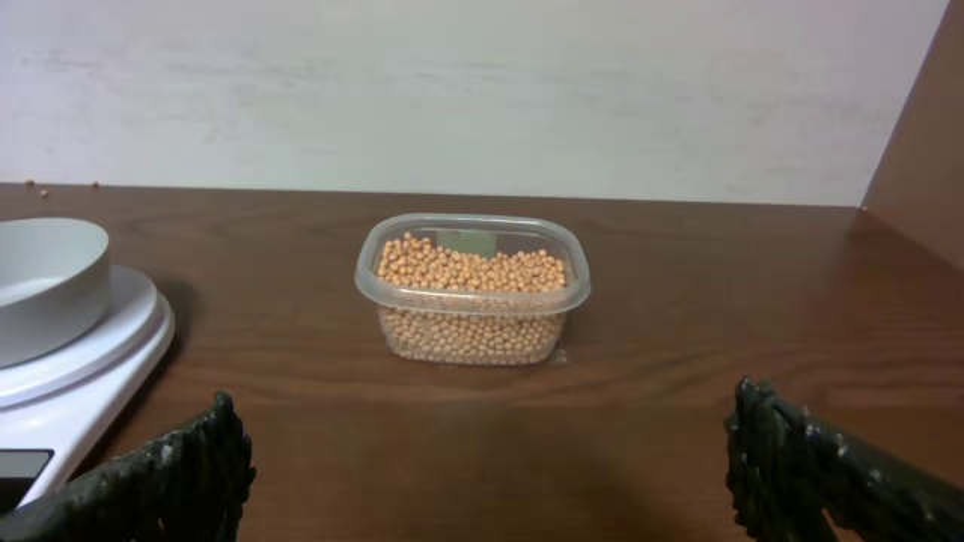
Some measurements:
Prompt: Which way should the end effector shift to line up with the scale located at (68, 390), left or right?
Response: left

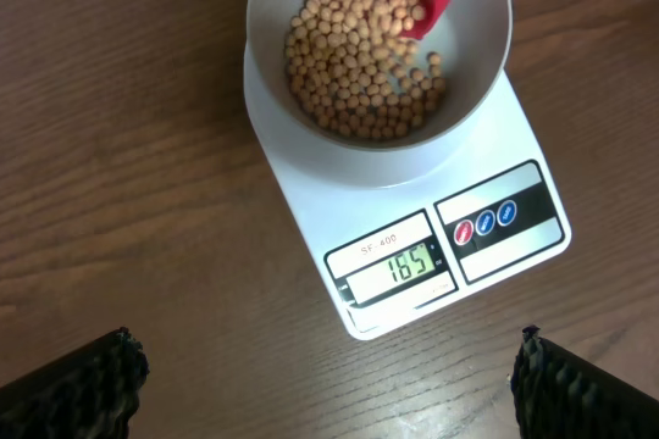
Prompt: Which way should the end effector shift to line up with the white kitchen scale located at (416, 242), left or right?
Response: right

